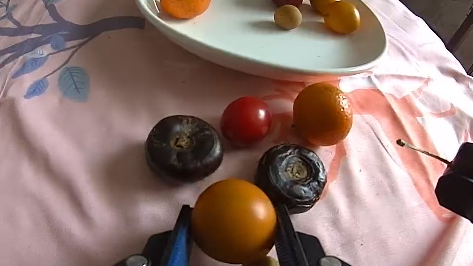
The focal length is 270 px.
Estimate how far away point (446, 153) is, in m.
0.193
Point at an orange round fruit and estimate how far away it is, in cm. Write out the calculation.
Pixel: (233, 220)
Endpoints: (233, 178), (233, 264)
Size in the image = 264 - 178 = 86 px
Actual size ≈ 3.5 cm
Depth = focal length · actual size / size in the image = 270 · 3.5 / 86 = 11.0 cm
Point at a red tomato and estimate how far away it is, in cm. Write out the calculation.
Pixel: (246, 122)
Endpoints: (235, 100), (256, 142)
Size in the image = √((256 - 235)² + (142 - 100)²) = 47 px
Actual size ≈ 2.7 cm
Depth = focal length · actual size / size in the image = 270 · 2.7 / 47 = 15.5 cm
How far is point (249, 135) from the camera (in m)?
0.154
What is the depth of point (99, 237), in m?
0.123
